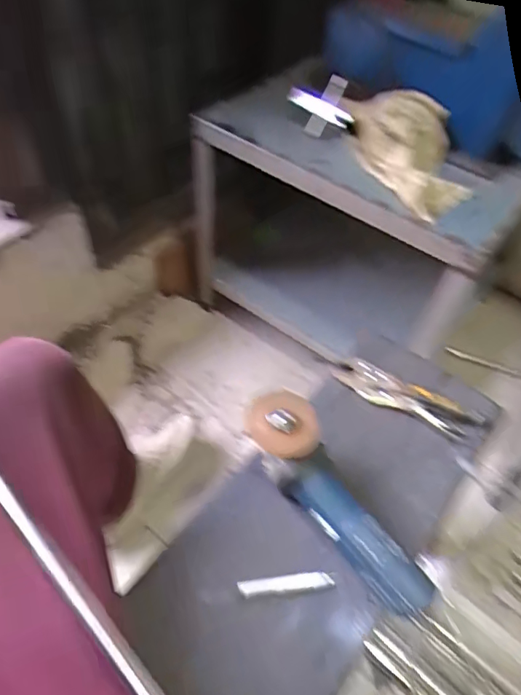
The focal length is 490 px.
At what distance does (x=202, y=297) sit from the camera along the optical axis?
1.31m

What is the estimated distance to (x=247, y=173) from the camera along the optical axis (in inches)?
39.24

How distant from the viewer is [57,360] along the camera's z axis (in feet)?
1.76

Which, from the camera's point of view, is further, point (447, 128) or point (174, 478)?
point (174, 478)

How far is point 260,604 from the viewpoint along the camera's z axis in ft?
1.83

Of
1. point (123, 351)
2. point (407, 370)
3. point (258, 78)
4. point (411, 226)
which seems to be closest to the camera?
point (411, 226)

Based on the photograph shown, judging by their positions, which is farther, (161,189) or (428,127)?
(161,189)

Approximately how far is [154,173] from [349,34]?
46.0 centimetres

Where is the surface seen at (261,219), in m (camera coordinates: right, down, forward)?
(0.002, -0.292, 1.130)

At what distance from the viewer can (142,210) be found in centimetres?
112.4

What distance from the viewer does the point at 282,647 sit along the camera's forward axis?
0.54 m

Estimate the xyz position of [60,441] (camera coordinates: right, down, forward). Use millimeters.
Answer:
(-234, 109, 578)

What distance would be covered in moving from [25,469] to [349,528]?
384 mm

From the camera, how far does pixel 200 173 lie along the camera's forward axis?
103.5 cm

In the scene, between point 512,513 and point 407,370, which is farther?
point 512,513

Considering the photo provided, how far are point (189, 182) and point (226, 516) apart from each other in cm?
77.2

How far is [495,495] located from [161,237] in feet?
3.12

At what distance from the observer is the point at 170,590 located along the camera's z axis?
56.0 centimetres

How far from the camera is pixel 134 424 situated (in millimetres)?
1107

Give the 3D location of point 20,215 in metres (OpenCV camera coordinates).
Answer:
(-0.467, -0.257, 0.960)

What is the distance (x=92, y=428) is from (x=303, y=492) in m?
0.27

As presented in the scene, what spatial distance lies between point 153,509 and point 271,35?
96.3cm

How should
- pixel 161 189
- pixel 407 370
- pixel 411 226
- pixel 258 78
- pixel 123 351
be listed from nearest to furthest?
pixel 411 226 → pixel 407 370 → pixel 258 78 → pixel 161 189 → pixel 123 351
